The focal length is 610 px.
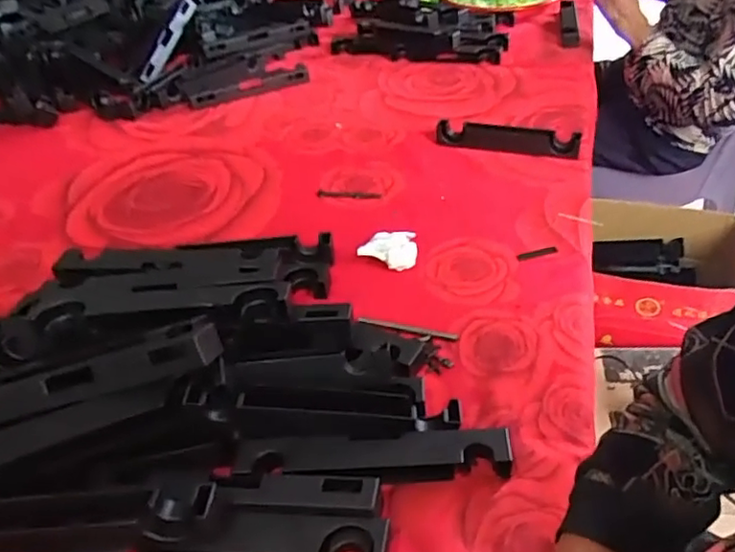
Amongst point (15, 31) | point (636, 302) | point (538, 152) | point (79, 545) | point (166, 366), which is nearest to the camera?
point (79, 545)

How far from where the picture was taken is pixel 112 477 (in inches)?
18.35

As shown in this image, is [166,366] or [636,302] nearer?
[166,366]

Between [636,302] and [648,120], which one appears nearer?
[636,302]

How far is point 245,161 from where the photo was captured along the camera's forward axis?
883mm

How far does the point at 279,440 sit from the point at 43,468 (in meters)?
0.153

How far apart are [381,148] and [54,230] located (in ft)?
1.365

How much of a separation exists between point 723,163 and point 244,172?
2.712ft

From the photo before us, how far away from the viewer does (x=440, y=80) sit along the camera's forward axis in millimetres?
1051

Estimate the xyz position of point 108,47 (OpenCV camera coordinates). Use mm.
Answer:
(-456, -415, 1202)

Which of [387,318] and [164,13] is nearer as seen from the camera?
[387,318]

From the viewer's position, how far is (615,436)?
350 millimetres

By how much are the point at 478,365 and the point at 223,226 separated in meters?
0.391

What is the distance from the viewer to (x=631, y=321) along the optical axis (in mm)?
946

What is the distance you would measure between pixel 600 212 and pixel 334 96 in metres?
0.512

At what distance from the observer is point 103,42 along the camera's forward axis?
1.206 metres

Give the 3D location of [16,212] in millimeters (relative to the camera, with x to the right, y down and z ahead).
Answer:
(-417, -78, 825)

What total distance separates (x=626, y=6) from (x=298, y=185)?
680 millimetres

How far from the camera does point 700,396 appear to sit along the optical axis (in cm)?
32.6

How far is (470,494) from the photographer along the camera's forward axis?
0.428 meters

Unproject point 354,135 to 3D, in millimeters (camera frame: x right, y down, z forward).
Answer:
(-13, -207, 916)

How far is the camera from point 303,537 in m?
0.400

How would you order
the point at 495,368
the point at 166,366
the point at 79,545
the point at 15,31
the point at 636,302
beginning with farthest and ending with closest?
the point at 15,31, the point at 636,302, the point at 495,368, the point at 166,366, the point at 79,545
